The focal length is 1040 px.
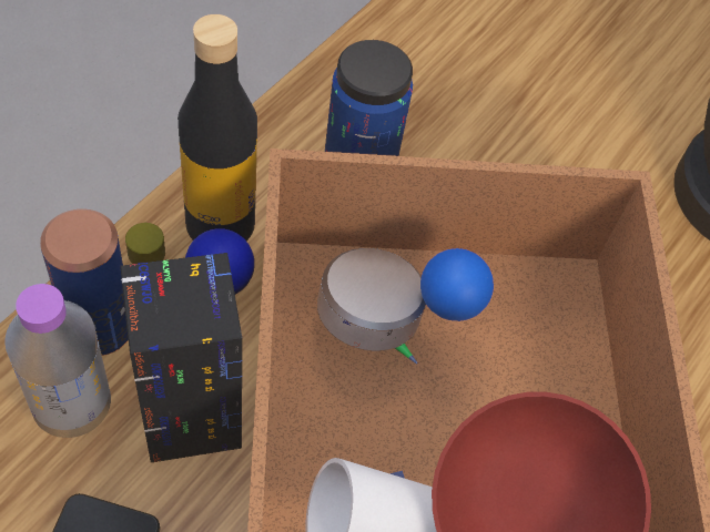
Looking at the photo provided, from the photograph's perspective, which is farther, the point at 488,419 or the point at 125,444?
the point at 125,444

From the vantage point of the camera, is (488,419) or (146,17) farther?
(146,17)

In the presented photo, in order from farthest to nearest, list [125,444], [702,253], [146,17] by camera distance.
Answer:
[146,17], [702,253], [125,444]

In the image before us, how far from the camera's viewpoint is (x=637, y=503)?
0.65 metres

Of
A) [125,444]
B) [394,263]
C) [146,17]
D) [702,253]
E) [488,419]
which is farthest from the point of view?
[146,17]

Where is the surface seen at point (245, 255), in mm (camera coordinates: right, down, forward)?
(-87, -8, 829)

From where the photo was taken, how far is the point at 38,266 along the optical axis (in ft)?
5.72

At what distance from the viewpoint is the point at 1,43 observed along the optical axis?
200.0 centimetres

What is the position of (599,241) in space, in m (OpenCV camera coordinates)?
(0.210, -0.021, 0.888)

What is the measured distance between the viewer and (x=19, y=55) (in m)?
1.99

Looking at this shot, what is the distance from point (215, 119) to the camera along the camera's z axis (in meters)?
0.75

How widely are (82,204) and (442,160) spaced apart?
115.1cm

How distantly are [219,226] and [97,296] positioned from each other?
0.467 ft

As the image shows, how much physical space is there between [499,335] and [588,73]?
1.071ft

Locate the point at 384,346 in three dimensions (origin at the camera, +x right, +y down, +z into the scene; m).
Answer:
(0.023, 0.063, 0.809)

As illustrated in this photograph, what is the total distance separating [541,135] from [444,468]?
1.399 feet

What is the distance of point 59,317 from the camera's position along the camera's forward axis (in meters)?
0.67

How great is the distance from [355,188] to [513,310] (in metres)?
0.17

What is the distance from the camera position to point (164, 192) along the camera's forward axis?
912 millimetres

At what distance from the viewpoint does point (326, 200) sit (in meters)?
0.84

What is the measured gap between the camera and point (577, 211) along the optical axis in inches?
33.50

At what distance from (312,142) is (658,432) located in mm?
407

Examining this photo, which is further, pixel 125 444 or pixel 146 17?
pixel 146 17
